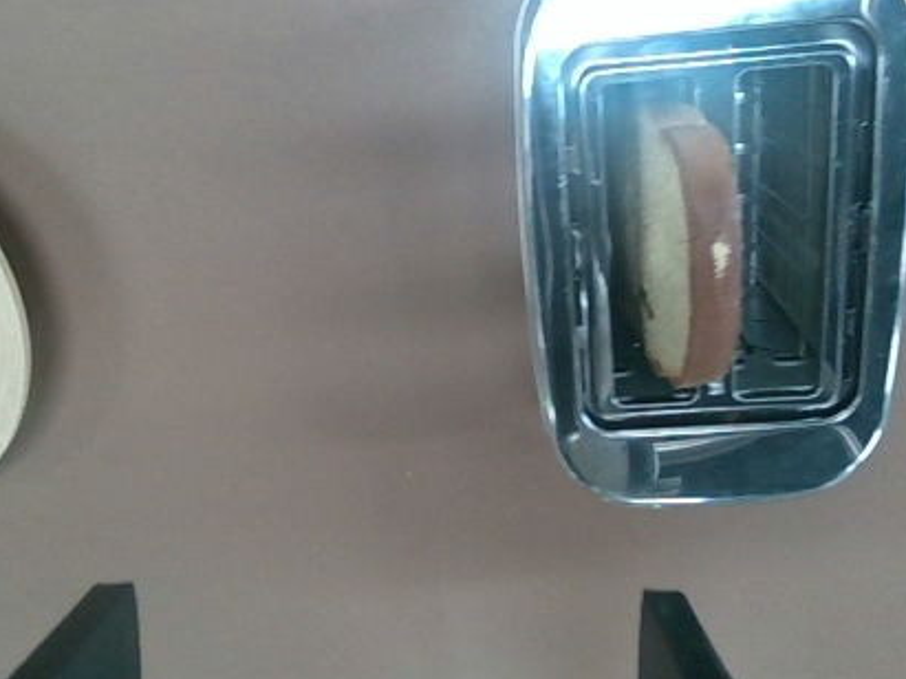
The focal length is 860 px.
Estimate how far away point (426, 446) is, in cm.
59.5
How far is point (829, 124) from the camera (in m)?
0.337
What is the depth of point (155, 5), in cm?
51.2
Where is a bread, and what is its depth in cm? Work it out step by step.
Location: (677, 241)
Edge pixels: (668, 107), (686, 386)
Span in pixels = sqrt((686 - 668)^2 + (386 - 107)^2) = 280 px
True span: about 10.6 cm
Depth = focal length * true span / span in pixels = 860 * 10.6 / 280 = 32.6 cm
